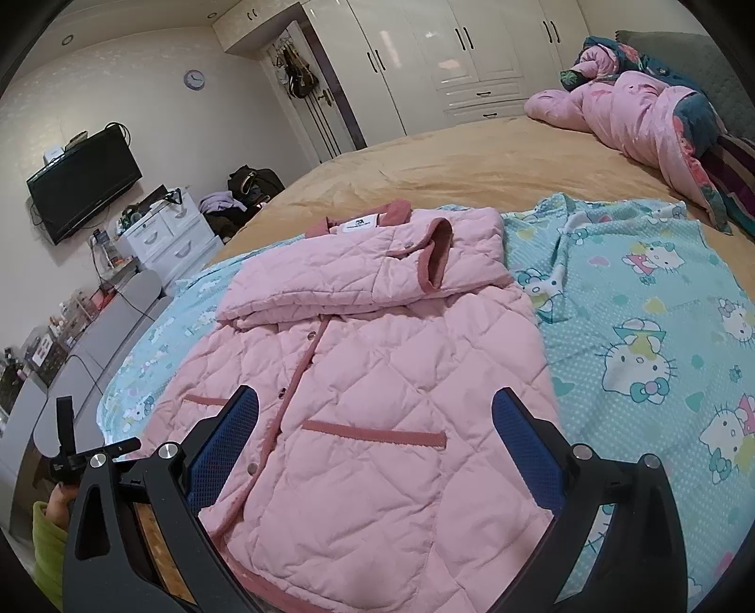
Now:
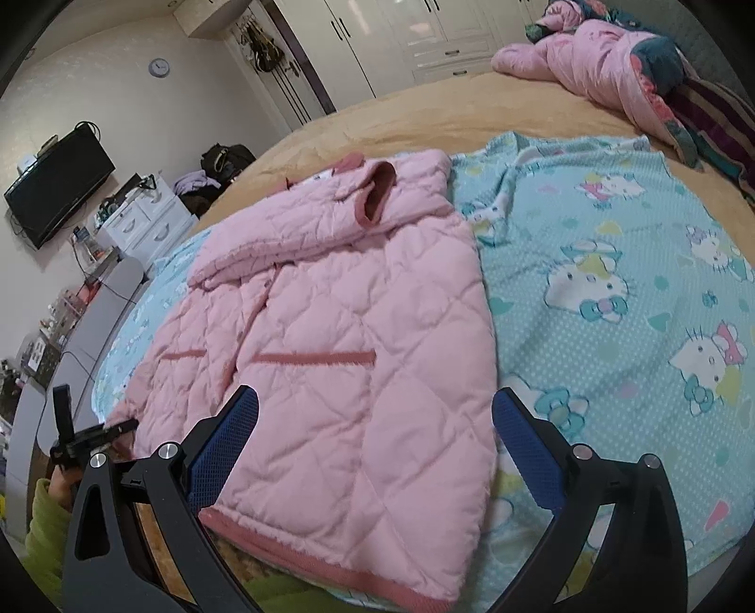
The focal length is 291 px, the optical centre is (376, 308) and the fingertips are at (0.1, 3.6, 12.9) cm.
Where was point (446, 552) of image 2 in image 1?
out of view
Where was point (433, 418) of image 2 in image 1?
[511, 507]
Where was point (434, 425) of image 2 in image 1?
[511, 513]
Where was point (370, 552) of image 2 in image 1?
out of view
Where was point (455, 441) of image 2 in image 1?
[529, 525]
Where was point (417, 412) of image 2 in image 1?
[495, 500]
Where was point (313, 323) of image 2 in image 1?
[373, 394]
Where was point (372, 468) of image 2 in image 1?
[447, 551]
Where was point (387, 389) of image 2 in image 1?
[459, 474]
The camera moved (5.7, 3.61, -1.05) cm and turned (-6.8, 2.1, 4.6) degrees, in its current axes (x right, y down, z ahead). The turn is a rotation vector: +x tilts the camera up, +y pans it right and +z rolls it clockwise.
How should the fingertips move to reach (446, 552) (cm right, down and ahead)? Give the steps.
Match in image 1: out of view, so can't triangulate
Depth by eye ≈ 11.4 cm
Right of the camera ≈ 3.9 cm
Down from the camera ≈ 13.5 cm
From the fingertips = (right, down, depth) - fingertips = (3.9, 13.5, 11.4) - (0.1, 3.6, 12.9) = (3.8, 9.9, -1.5) cm
Between the fingers? no
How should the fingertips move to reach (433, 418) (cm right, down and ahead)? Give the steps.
Match in image 1: (511, 507)
Lens distortion: too large to triangulate
Depth by eye ≈ 16.7 cm
Right of the camera ≈ 3.6 cm
Down from the camera ≈ 6.8 cm
From the fingertips = (right, down, depth) - fingertips = (3.6, 6.8, 16.7) - (0.1, 3.6, 12.9) = (3.5, 3.2, 3.8) cm
Between the fingers? no
